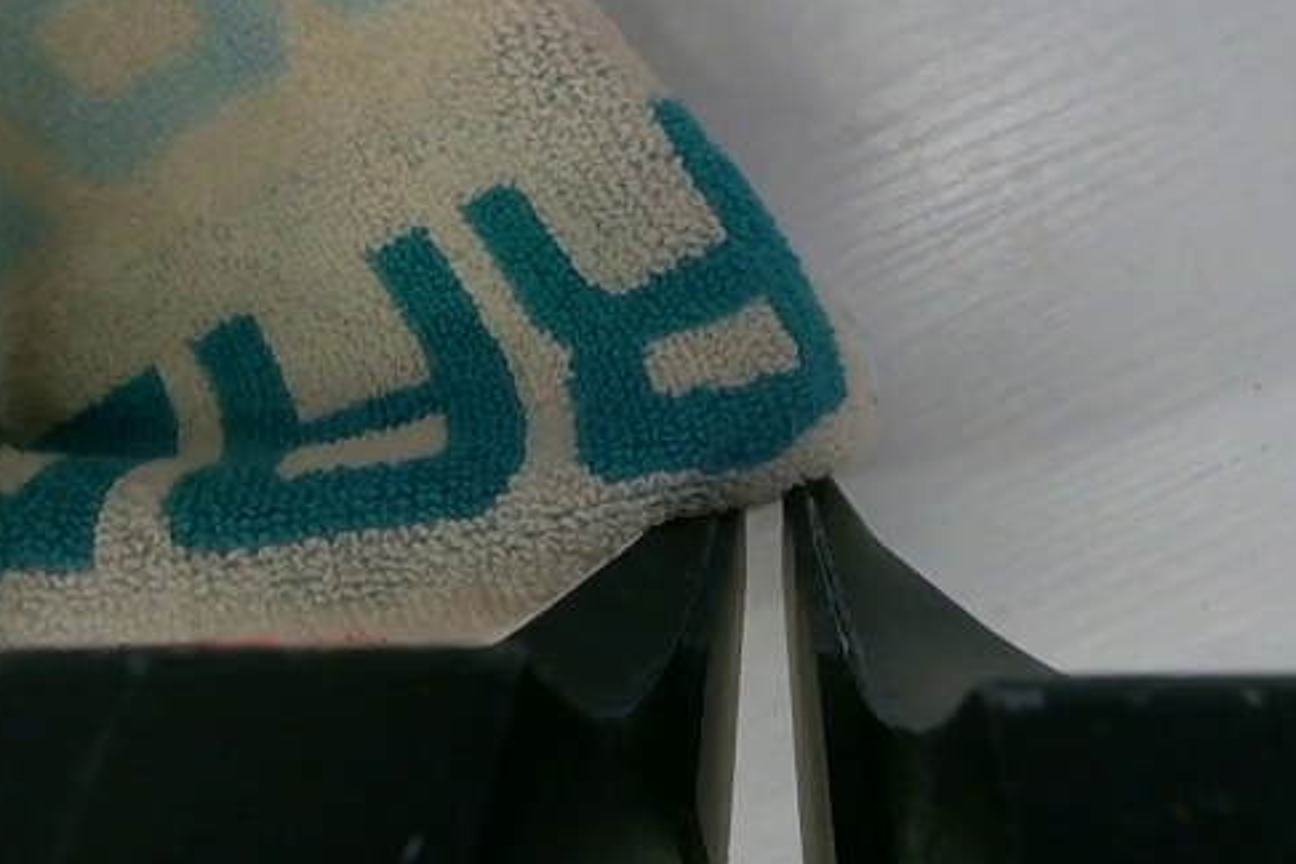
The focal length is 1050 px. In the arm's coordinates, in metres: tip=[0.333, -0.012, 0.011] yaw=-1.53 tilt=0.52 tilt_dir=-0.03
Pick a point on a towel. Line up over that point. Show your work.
Towel: pixel (337, 294)
Where the gripper would land: (760, 463)
Offset right in the picture ~ -0.051 m
Offset up in the picture ~ 0.031 m
Picture right, in the arm's axes = (cos(yaw), sin(yaw)) = (cos(-1.53), sin(-1.53)) = (0.041, -0.999)
Picture up, in the arm's axes = (-sin(yaw), cos(yaw)) = (0.999, 0.041)
Move = offset right * picture right + offset up * picture up = -0.051 * (0.041, -0.999) + 0.031 * (0.999, 0.041) = (0.029, 0.052) m
Goal = tip + move = (0.333, -0.012) + (0.029, 0.052) = (0.362, 0.040) m
Distance to move = sqrt(0.029**2 + 0.052**2) = 0.060 m
Already lined up (within 0.02 m)? 0.060 >= 0.02, so no
